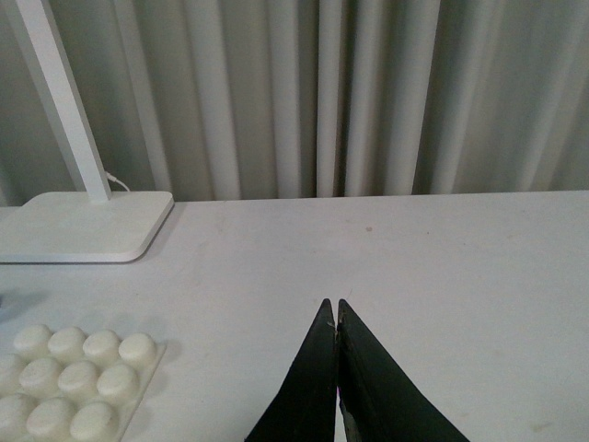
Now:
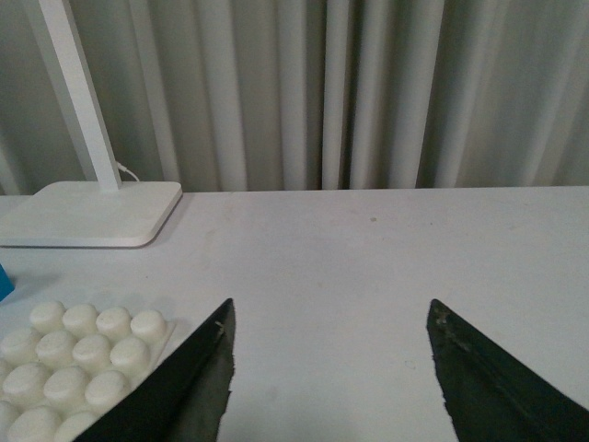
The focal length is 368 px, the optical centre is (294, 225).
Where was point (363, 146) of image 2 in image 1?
[358, 152]
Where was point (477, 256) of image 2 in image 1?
[475, 267]
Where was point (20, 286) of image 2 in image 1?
[6, 307]
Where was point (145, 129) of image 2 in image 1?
[135, 136]
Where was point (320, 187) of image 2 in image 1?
[315, 193]
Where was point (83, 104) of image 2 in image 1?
[68, 114]
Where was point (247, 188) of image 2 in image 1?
[240, 196]
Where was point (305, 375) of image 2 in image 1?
hidden
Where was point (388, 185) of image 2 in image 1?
[384, 191]
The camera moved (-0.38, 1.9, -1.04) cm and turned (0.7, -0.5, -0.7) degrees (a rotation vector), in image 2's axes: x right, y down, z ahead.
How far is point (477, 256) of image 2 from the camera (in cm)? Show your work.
In image 1: (475, 267)
Lens distortion: small
Without the rotation = (475, 267) rotated by (-0.7, 0.5, 0.7) degrees = (479, 274)
Parallax in y = 274 − 256 = 18 px
Pixels from centre = 274 − 225 = 49 px
Depth = (focal length × move down − pixels from centre × move ahead) / parallax = (368 × 1.9 − 49 × (-1.04)) / 18 = (699.2 − (-50.96)) / 18 = 750.16 / 18 = 41.7 cm
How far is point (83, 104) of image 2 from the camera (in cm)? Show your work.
In image 1: (68, 114)
Lens distortion: small
Without the rotation = (68, 114) rotated by (-0.7, 0.5, 0.7) degrees = (75, 117)
Parallax in y = 117 − 104 = 13 px
Pixels from centre = 117 − 225 = -108 px
Depth = (focal length × move down − pixels from centre × move ahead) / parallax = (368 × 1.9 − (-108) × (-1.04)) / 13 = (699.2 − 112.32) / 13 = 586.88 / 13 = 45.1 cm
